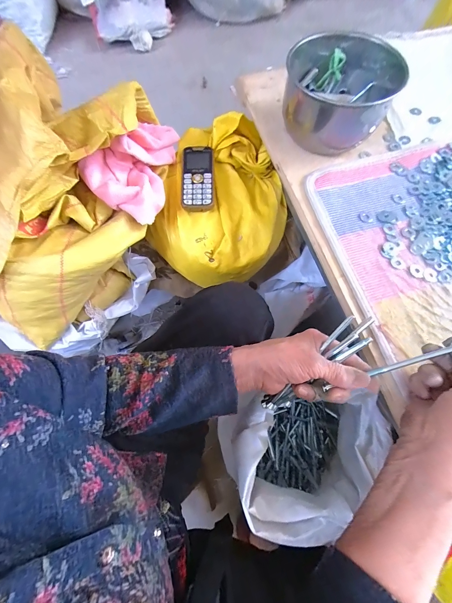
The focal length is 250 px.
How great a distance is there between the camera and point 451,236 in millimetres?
352

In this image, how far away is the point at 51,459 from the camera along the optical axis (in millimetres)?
203

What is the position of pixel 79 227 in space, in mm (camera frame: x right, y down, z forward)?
(-246, -124, 427)

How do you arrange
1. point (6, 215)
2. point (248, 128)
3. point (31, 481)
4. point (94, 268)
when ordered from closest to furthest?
point (31, 481)
point (6, 215)
point (94, 268)
point (248, 128)

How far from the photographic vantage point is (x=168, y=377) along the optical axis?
29.3cm

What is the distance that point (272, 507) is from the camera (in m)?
0.38

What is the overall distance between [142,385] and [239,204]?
35.9 centimetres

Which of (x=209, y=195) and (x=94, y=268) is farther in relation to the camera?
(x=209, y=195)

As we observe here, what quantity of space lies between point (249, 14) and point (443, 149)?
235.5 cm

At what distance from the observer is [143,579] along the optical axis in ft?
0.68

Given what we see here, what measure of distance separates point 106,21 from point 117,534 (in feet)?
6.69

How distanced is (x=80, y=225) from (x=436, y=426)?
0.53 m

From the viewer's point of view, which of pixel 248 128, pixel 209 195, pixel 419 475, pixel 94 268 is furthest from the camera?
pixel 248 128

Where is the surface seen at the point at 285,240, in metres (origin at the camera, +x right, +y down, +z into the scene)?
(0.126, -0.130, 0.539)

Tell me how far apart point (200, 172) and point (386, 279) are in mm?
353

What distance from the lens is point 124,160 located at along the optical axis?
429mm

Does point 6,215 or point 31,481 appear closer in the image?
point 31,481

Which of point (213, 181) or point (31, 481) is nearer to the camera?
point (31, 481)

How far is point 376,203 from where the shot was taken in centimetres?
38.3

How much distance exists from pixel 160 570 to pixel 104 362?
0.683ft

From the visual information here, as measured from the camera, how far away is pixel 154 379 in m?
0.29

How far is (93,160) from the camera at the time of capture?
413 mm

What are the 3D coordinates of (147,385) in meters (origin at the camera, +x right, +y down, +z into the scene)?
(-0.089, 0.096, 0.288)
